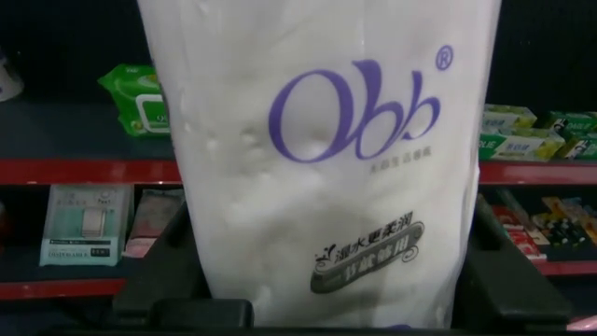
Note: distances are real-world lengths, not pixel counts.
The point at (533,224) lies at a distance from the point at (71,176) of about 1215 millimetres.
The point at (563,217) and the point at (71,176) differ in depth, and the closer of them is the point at (71,176).
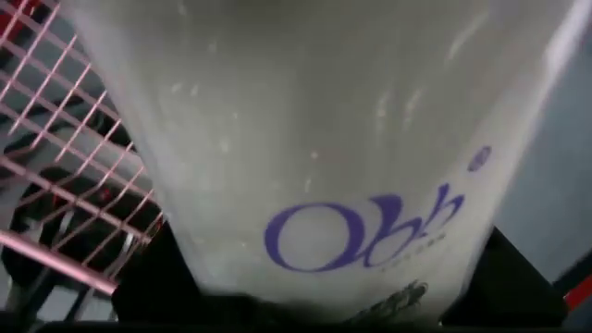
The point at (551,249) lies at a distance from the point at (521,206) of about 246 millimetres.
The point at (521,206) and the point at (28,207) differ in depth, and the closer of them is the point at (28,207).
